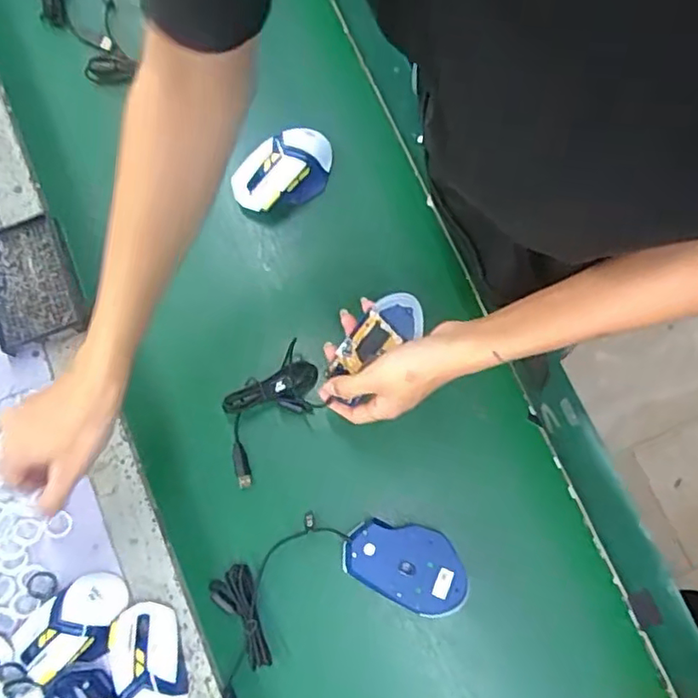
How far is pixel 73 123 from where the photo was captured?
28.36 inches

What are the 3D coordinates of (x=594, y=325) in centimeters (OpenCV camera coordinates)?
(17.5, -1.5, 42.2)

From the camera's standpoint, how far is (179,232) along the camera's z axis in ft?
1.471

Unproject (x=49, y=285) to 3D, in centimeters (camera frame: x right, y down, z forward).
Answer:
(-32.5, -6.6, 65.0)

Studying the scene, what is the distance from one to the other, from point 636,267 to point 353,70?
443 mm

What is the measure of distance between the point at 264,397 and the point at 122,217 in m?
0.233

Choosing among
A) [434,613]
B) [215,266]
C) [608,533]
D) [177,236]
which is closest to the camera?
[177,236]

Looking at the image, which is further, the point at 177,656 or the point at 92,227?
the point at 92,227

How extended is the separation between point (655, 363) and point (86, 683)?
1318mm

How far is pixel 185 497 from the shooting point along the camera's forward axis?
1.870 feet

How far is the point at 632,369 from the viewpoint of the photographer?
1378mm

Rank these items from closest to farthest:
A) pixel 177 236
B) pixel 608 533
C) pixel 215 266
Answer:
pixel 177 236 → pixel 608 533 → pixel 215 266

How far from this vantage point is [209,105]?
421mm

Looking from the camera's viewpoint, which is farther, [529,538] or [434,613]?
[529,538]

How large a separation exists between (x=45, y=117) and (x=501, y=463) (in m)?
0.655

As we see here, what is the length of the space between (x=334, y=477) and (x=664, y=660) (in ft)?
1.210

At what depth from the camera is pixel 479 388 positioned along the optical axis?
61.6 cm

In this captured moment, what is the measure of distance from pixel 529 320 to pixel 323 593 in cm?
32.7

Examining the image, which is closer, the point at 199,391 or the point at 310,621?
the point at 310,621

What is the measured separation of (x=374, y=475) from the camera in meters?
0.593

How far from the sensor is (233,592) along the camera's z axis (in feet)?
1.795

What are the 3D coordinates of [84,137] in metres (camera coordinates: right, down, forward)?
(-0.308, -0.242, 0.717)

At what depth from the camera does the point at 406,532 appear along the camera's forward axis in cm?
54.7
